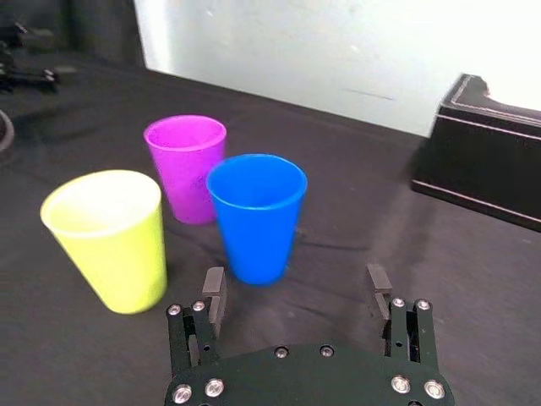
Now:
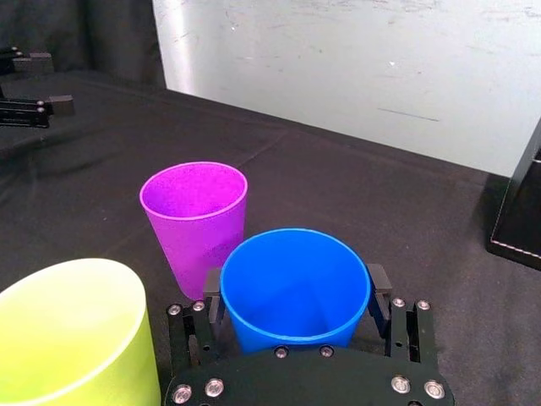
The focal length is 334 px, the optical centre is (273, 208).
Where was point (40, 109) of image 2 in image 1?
[51, 78]
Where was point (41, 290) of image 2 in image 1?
[87, 190]
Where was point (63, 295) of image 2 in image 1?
[100, 196]
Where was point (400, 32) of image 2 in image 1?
[359, 19]
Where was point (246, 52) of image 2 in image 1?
[222, 36]
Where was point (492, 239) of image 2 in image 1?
[412, 179]
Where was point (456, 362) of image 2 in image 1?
[375, 255]
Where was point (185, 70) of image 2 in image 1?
[164, 53]
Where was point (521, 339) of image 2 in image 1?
[423, 241]
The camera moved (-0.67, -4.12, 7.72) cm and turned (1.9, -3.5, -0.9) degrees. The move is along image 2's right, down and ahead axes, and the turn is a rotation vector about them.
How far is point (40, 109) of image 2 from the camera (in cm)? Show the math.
Match in image 1: (51, 78)
Lens distortion: small
Corrected for the turn = (51, 78) rotated by (-1.9, 3.5, 0.9) degrees = (84, 92)
Disparity in x = 84 − 40 = 44 px
Pixels from centre = 84 − 273 = -189 px
Depth = (focal length × move right − pixels from centre × move ahead) ÷ disparity = (334 × (-0.67) − (-189) × 7.72) ÷ 44 = (-223.78 − (-1459.08)) ÷ 44 = 1235.3 ÷ 44 = 28.1 cm
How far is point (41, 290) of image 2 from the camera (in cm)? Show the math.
Match in image 1: (87, 190)
Lens distortion: small
Corrected for the turn = (87, 190) rotated by (-1.9, 3.5, 0.9) degrees = (113, 199)
Disparity in y = 199 − 290 = -91 px
Pixels from centre = 199 − 208 = -9 px
Depth = (focal length × move down − pixels from centre × move ahead) ÷ disparity = (334 × (-4.12) − (-9) × 7.72) ÷ (-91) = (-1376.08 − (-69.48)) ÷ (-91) = -1306.6 ÷ (-91) = 14.4 cm
